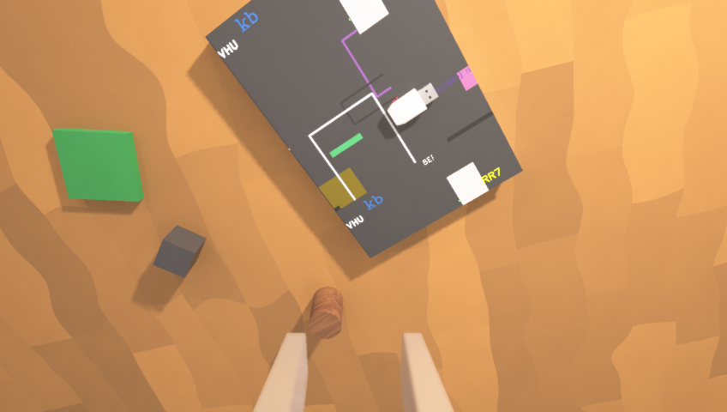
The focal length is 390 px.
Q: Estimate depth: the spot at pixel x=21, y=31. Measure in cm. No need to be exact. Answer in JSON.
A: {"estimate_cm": 30}
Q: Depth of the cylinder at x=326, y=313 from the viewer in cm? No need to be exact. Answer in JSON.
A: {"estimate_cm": 36}
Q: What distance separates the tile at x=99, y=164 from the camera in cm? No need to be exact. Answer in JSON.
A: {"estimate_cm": 33}
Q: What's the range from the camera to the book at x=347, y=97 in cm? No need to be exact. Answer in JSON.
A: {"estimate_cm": 31}
